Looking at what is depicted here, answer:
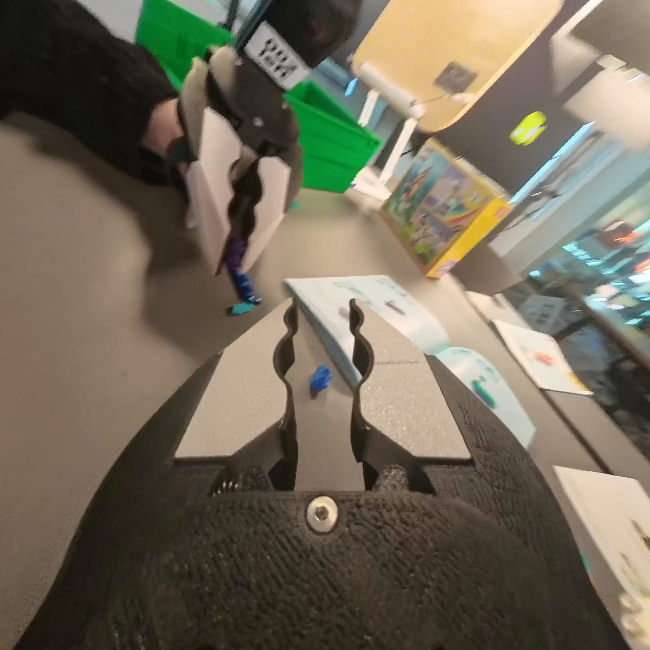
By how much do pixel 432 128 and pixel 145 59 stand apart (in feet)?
1.472

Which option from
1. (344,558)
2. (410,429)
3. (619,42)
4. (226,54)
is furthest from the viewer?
(619,42)

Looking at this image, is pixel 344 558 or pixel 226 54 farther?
pixel 226 54

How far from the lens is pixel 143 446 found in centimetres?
6.6

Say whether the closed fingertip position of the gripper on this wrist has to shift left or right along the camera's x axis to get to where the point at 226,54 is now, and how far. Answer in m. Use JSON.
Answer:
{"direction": "left", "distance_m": 0.066}

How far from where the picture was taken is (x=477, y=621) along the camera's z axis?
0.039m

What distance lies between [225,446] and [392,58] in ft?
2.516

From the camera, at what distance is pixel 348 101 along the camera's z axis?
255.3 cm

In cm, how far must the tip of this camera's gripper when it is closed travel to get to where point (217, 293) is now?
10.2

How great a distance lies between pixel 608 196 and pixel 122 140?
18.649ft

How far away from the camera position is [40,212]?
181 millimetres

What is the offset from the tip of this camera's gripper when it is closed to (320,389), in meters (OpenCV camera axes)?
(-0.003, 0.059, 0.040)

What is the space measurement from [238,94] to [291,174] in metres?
0.058

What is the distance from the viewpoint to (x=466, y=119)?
151.5 centimetres

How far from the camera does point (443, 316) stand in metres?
0.384

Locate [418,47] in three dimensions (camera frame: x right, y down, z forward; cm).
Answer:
(17.9, -53.1, 52.1)

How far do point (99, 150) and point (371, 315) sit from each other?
11.75 inches

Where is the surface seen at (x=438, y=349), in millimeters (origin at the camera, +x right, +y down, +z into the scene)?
(130, 28, 312)

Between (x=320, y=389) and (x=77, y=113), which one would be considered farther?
(x=77, y=113)

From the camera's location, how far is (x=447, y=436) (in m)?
0.068

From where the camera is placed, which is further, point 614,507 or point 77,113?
point 614,507

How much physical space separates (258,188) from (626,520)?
1.539 feet

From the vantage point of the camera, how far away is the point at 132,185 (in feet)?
0.803

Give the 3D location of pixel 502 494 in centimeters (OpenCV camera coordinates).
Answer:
(3.7, 3.5, 5.6)

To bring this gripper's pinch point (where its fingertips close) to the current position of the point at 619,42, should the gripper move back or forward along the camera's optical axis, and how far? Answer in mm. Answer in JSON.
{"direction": "forward", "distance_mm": 200}

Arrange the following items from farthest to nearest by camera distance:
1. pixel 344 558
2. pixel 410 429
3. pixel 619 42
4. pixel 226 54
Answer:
pixel 619 42 → pixel 226 54 → pixel 410 429 → pixel 344 558

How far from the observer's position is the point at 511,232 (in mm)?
4462
